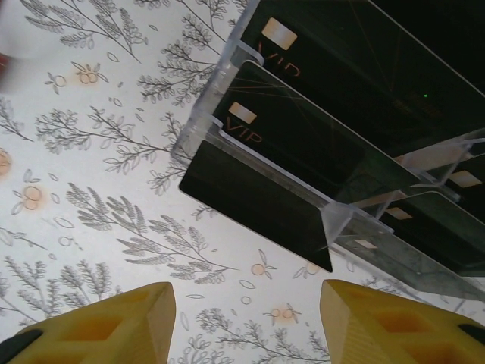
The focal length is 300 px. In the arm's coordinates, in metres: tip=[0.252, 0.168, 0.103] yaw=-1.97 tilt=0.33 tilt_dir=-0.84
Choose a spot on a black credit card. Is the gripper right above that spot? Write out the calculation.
Black credit card: at (261, 113)
Where the gripper would land: (224, 219)
Offset right in the image ≈ 0.013 m
Offset up in the image ≈ 0.059 m
Image right, in the arm's axes = (cos(yaw), sin(yaw)) = (cos(-1.97), sin(-1.97)) = (-0.389, -0.921)
Image up, in the arm's axes = (-sin(yaw), cos(yaw)) = (0.921, -0.389)
Move = offset right * image right + offset up * image up = 0.013 * (-0.389, -0.921) + 0.059 * (0.921, -0.389) = (0.049, -0.035) m
Goal = tip + move = (0.252, 0.168) + (0.049, -0.035) = (0.301, 0.133) m
Distance to move = sqrt(0.049^2 + (-0.035)^2) = 0.060 m
Lined up (within 0.02 m)? 0.060 >= 0.02, so no
